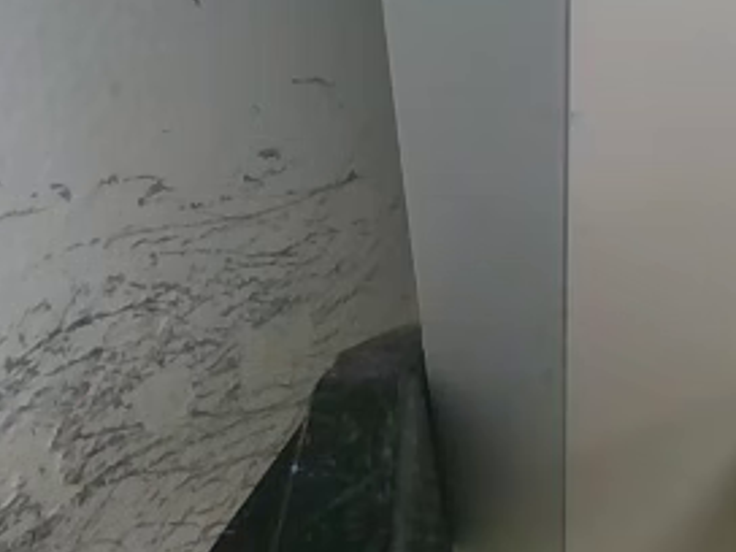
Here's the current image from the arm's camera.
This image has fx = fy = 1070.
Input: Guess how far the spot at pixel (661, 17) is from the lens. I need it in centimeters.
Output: 6.1 cm
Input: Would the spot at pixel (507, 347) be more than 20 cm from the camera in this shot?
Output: nope
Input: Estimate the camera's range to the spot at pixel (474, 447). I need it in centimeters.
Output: 8.4 cm
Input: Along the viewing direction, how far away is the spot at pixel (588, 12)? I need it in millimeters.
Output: 61 mm
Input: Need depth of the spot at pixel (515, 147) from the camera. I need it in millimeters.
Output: 67 mm
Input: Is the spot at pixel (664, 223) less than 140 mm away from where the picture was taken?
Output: yep
